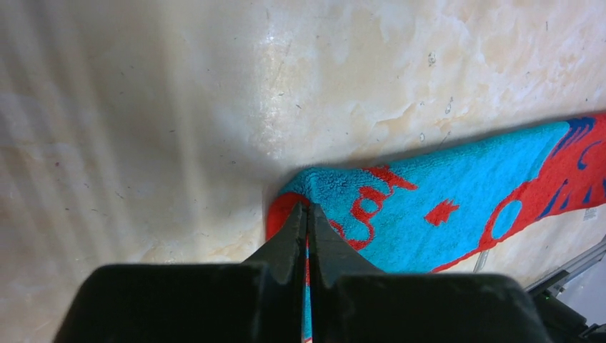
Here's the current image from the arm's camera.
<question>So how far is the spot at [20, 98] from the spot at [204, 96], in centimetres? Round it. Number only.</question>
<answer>5</answer>
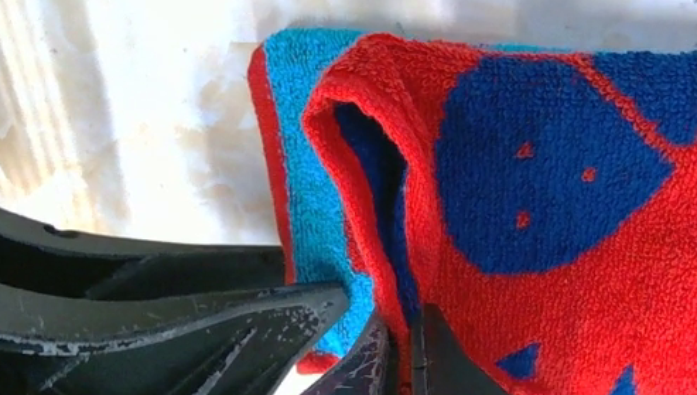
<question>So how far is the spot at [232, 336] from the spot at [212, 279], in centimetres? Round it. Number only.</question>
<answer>3</answer>
